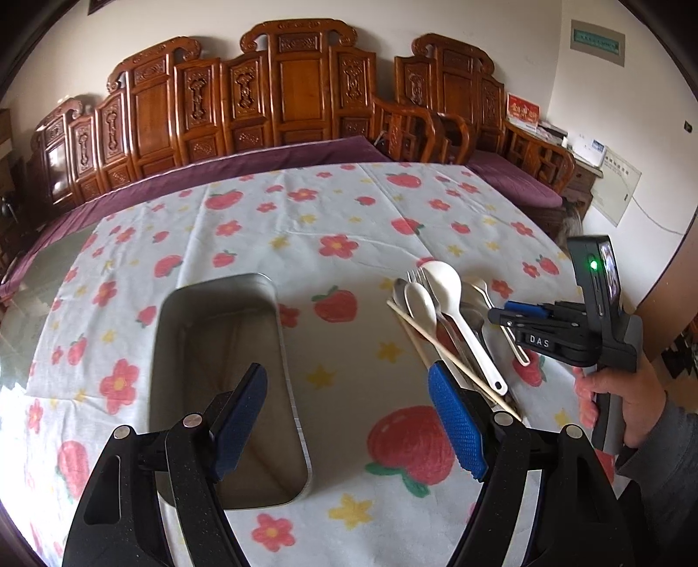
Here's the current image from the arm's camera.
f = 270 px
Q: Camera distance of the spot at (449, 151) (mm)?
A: I'd say 816 mm.
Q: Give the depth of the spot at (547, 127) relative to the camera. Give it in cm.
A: 112 cm or so.
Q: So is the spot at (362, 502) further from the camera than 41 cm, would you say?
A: no
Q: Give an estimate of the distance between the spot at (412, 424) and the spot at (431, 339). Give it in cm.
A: It's about 9 cm.
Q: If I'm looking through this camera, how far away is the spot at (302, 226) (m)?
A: Somewhere near 0.41 m.
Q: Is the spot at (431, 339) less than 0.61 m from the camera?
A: yes
